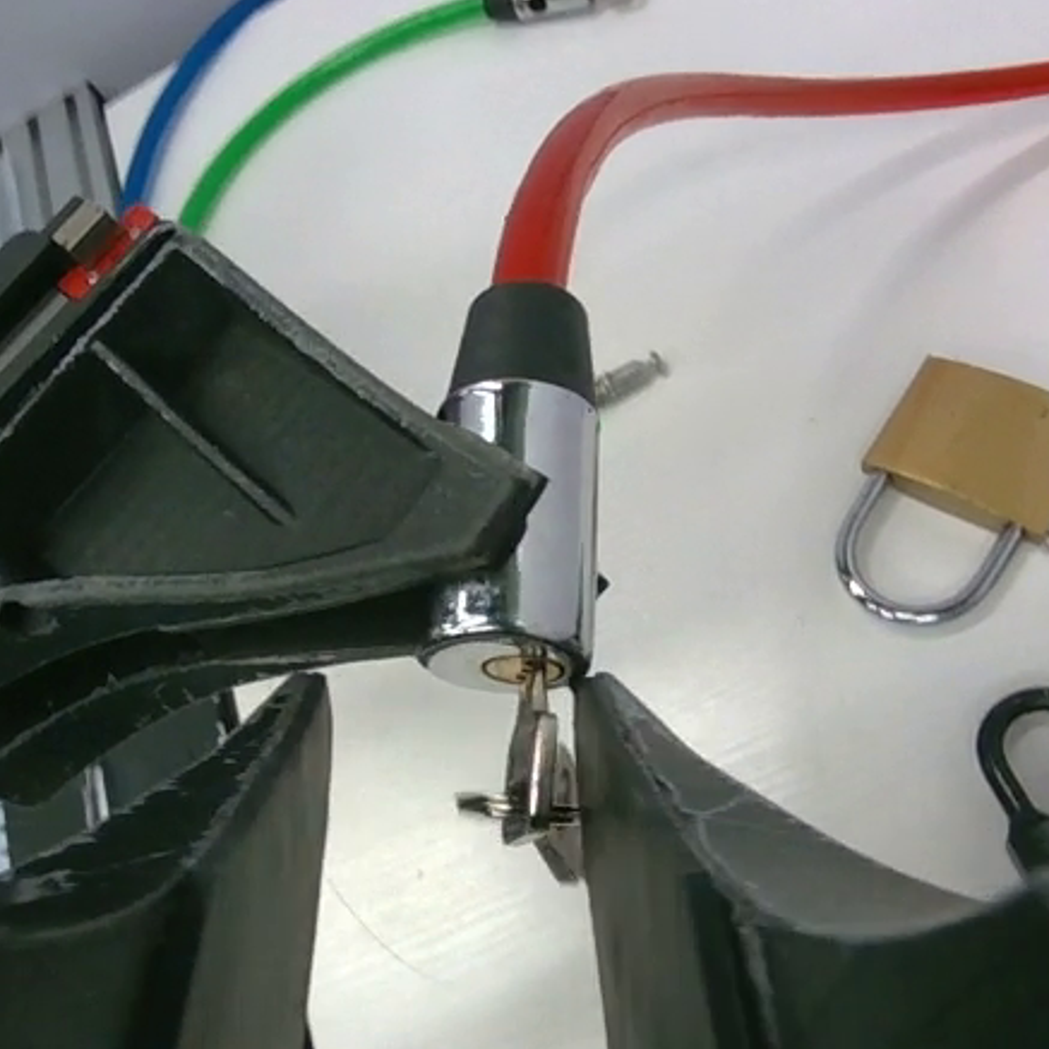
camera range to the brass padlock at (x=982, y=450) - 365 millimetres
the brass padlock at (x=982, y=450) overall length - 98 millimetres
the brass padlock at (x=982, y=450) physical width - 61 millimetres
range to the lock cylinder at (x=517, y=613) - 136 millimetres
